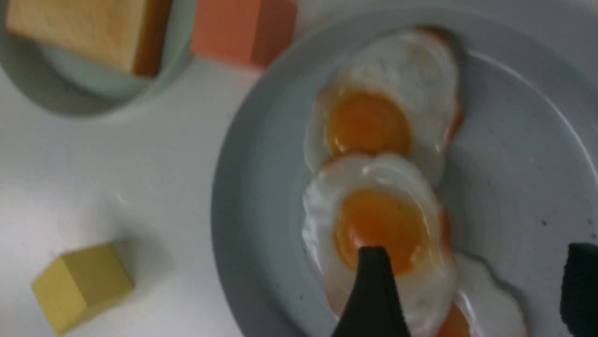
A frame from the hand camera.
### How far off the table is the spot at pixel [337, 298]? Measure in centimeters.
1.8 cm.

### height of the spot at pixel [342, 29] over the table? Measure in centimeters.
1.8 cm.

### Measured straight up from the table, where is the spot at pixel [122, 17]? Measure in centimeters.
2.4 cm.

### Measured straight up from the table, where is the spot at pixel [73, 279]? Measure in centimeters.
3.5 cm.

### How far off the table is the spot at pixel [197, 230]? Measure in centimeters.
0.0 cm.

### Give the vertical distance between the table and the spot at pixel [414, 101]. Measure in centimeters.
1.5 cm.

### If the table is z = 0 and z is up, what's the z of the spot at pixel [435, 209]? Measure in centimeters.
2.0 cm.

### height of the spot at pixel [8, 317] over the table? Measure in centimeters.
0.0 cm.

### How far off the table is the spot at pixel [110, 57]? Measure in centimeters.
2.2 cm.

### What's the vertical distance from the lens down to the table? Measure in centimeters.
20.7 cm.

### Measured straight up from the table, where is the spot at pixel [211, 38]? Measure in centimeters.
3.7 cm.

